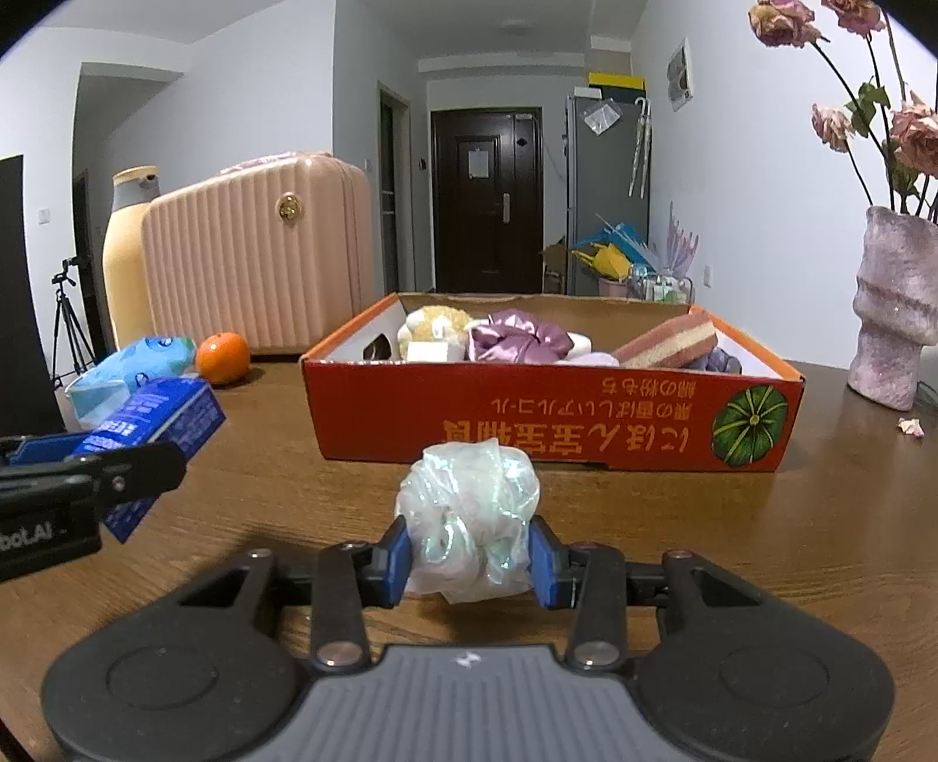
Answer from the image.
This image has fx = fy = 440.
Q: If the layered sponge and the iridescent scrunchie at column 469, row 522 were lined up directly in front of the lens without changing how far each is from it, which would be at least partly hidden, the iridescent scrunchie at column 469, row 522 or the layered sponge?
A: The layered sponge
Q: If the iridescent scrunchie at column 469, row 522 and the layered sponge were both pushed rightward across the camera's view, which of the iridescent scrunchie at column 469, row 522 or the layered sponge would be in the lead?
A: The layered sponge
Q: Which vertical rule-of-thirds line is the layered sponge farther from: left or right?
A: Left
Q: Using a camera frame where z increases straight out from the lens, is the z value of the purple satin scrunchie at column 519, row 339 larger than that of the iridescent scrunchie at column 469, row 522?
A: Yes
